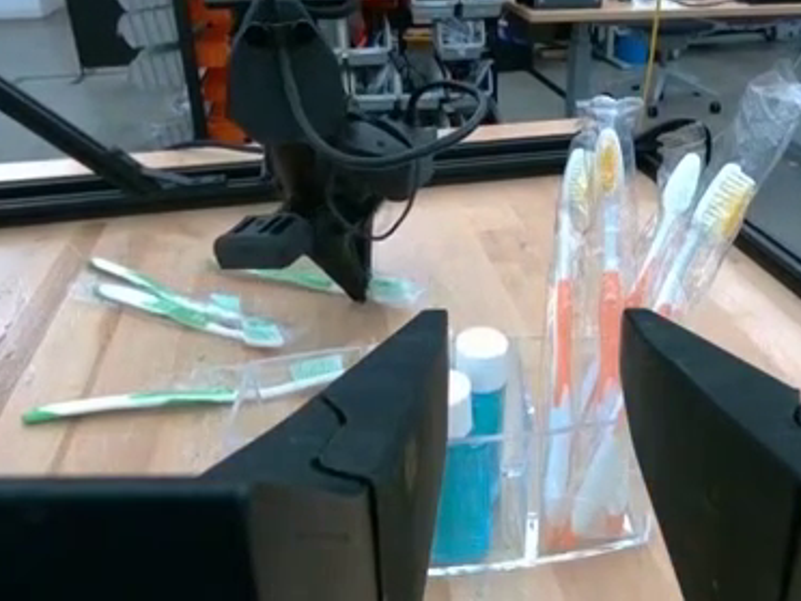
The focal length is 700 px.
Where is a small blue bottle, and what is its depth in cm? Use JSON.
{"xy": [459, 548], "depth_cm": 30.5}
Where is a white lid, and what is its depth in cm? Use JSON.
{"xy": [479, 343], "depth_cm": 30.5}
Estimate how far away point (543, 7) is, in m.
2.317
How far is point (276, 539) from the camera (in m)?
0.038
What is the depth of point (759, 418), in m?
0.070
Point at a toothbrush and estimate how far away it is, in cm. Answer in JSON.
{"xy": [681, 188], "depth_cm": 33.2}
